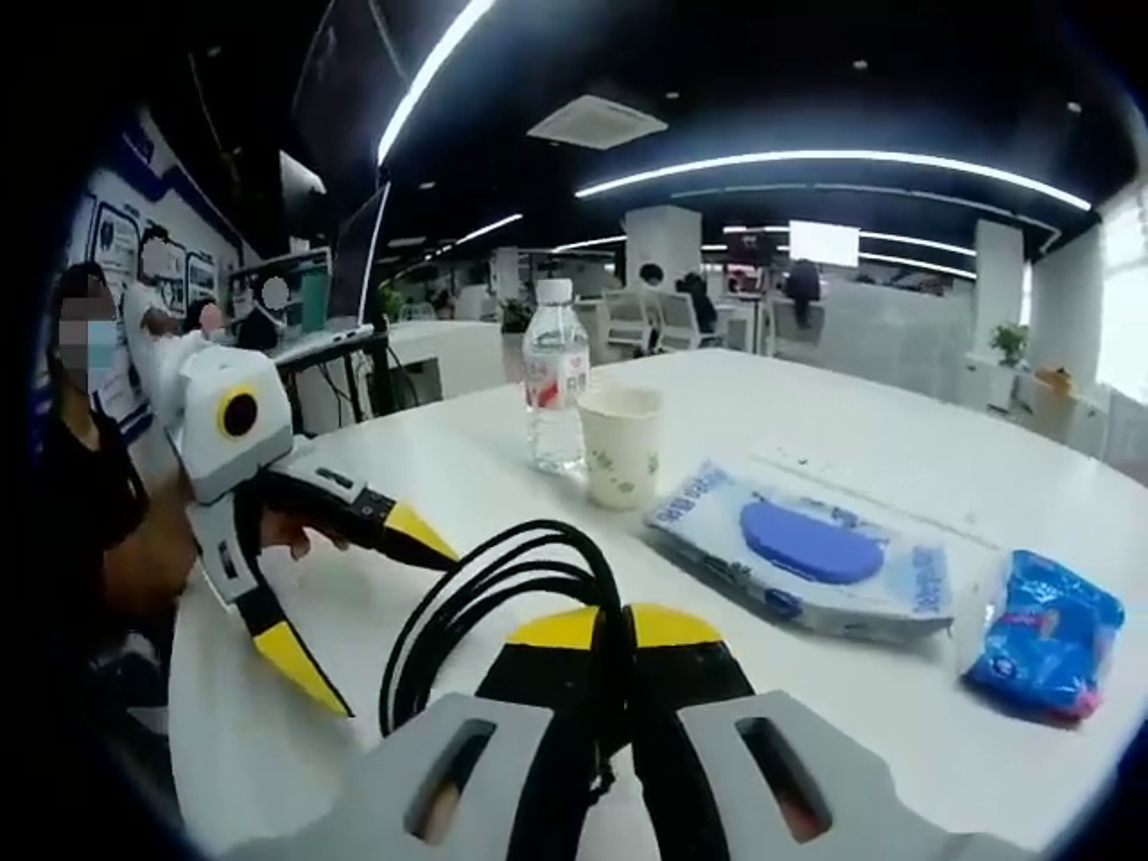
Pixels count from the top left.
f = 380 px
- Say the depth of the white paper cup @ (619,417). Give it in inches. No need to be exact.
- 10 in
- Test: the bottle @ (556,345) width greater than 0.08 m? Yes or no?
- no
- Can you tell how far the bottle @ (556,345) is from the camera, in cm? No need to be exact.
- 31 cm
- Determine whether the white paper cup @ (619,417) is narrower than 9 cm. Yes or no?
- yes
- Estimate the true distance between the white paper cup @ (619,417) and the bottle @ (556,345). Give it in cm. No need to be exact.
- 10 cm
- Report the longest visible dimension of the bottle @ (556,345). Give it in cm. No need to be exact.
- 17 cm
